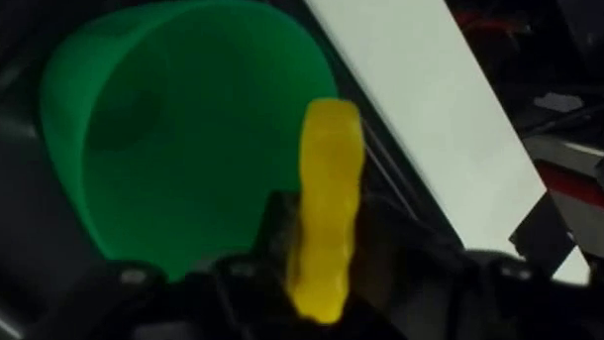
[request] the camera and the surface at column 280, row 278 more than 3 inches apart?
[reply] Yes
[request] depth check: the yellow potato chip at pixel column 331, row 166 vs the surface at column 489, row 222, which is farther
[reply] Probably the surface at column 489, row 222.
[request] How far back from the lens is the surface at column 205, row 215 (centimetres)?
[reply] It's roughly 22.6 centimetres from the lens.
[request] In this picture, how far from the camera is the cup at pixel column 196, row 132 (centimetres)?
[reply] 25.0 centimetres from the camera.
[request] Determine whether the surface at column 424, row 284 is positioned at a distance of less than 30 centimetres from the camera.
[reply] Yes
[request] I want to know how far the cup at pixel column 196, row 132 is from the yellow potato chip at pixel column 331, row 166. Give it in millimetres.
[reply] approx 105 millimetres
